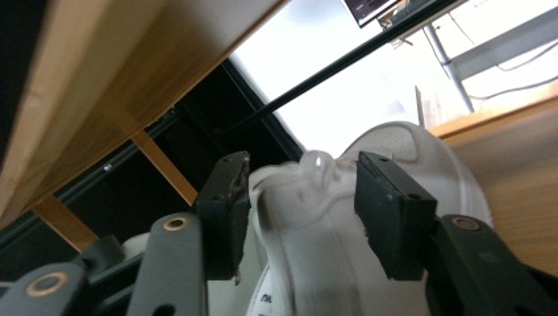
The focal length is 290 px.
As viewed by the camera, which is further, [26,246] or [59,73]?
[26,246]

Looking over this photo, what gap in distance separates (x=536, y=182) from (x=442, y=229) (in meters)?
0.152

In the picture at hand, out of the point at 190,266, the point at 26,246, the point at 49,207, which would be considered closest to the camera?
the point at 190,266

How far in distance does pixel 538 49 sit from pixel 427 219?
185.7cm

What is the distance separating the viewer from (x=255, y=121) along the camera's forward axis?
151.9 centimetres

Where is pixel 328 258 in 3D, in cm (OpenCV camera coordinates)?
(1.8, 3.6, 10.2)

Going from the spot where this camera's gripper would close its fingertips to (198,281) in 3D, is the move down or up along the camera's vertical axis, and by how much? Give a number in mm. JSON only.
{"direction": "down", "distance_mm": 17}

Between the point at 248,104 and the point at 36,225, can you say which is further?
the point at 248,104

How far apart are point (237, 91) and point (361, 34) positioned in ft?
2.334

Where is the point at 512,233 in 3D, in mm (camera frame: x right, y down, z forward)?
(128, 41, 155)

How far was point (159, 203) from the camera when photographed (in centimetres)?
127.0

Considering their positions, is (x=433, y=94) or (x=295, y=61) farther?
(x=433, y=94)

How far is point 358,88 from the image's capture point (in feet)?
5.482

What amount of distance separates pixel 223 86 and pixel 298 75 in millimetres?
408

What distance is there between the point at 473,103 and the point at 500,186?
175.0cm

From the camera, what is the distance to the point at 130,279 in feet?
0.216

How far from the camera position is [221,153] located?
160.3 cm

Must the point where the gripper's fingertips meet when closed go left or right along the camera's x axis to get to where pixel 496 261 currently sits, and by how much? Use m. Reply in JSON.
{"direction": "right", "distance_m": 0.036}

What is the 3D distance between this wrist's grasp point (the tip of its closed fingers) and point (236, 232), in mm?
40

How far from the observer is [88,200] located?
1.095 meters

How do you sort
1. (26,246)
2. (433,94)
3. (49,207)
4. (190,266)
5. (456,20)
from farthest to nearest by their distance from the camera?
(433,94) → (456,20) → (26,246) → (49,207) → (190,266)

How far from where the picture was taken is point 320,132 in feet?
5.825

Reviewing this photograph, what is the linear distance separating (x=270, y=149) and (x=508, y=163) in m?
1.420

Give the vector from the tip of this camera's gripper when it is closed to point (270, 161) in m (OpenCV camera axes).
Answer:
(-0.054, 0.014, 1.515)

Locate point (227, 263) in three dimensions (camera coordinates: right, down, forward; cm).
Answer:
(-1.4, 2.9, 7.9)

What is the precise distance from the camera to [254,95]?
1.538 meters

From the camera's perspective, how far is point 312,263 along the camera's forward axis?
100 mm
